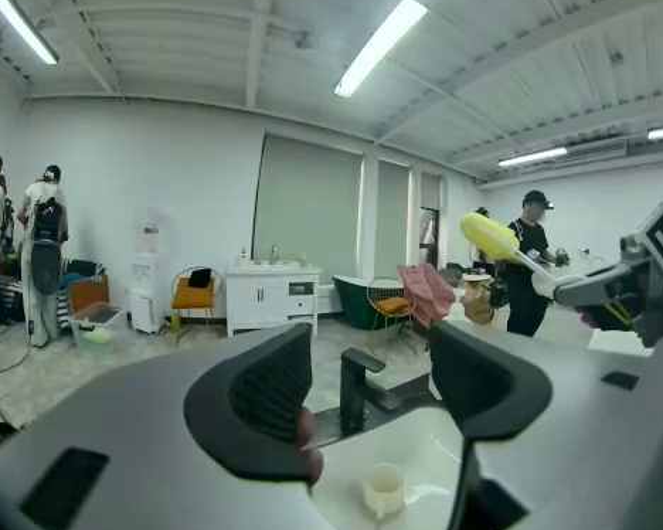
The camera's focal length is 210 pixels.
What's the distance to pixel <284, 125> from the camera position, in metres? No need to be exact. 2.6 meters
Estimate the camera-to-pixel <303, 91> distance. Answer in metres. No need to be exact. 2.0 meters
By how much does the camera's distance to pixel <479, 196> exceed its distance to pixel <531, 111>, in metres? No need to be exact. 2.6 meters
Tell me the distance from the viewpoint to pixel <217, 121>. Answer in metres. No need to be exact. 2.2 meters
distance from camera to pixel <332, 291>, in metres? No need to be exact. 3.1 meters
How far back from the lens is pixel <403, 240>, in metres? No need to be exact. 3.6 meters
